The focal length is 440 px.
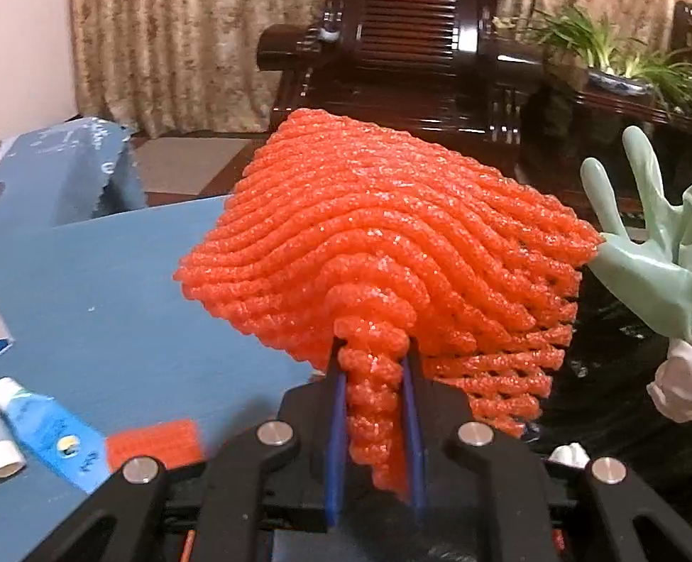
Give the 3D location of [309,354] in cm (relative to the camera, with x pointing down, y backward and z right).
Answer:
(2.1, -12.2, -1.0)

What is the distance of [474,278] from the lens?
11.6 centimetres

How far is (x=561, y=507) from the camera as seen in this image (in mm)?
62

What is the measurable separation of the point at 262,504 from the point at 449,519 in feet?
0.10

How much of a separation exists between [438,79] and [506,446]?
1.74 meters

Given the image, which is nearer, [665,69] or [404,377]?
[404,377]

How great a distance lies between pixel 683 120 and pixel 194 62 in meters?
2.21

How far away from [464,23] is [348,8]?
47.4 cm

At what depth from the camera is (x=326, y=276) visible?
11.1 cm

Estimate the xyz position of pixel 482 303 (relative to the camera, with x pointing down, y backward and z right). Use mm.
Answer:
(7, -118, 38)

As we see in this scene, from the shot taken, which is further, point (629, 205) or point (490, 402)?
point (629, 205)

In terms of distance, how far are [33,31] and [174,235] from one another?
2.20 meters

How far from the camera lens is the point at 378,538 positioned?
20.2 cm

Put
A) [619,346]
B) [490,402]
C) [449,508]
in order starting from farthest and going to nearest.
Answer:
[619,346], [490,402], [449,508]

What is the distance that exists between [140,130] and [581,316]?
2.42 meters

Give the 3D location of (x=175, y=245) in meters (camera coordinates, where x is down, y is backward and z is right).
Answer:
(-0.035, -0.445, -0.184)

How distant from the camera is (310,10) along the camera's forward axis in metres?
1.71

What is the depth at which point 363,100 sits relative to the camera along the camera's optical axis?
4.641 feet

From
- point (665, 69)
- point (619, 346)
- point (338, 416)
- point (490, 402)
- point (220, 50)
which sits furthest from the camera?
point (220, 50)

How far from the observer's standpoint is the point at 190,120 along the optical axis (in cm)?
212.3

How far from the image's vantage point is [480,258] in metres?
0.12

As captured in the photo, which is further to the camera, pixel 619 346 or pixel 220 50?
pixel 220 50

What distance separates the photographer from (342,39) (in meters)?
1.55
